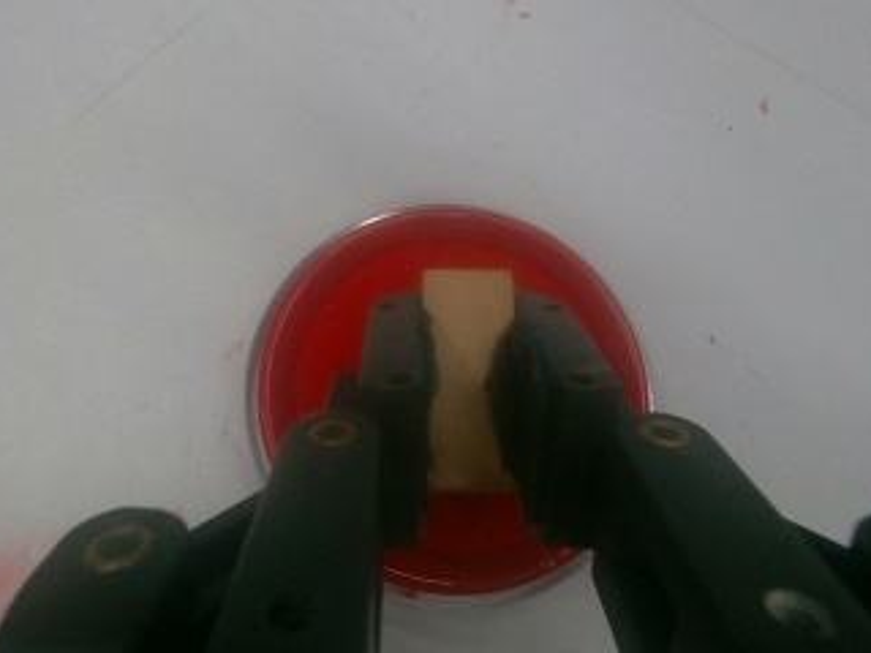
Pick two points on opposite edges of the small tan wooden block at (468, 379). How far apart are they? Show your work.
Actual size ≈ 3.6 cm
Edges: (468, 270), (468, 491)
Size in pixels = 491 - 270 = 221 px
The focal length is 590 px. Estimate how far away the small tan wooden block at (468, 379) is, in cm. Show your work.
Distance = focal length * actual size / size in pixels = 590 * 3.6 / 221 = 9.6 cm
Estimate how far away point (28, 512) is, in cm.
11.4
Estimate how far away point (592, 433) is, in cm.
7.7
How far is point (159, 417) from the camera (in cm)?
12.2
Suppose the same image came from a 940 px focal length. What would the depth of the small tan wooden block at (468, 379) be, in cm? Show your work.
Distance = focal length * actual size / size in pixels = 940 * 3.6 / 221 = 15.3 cm
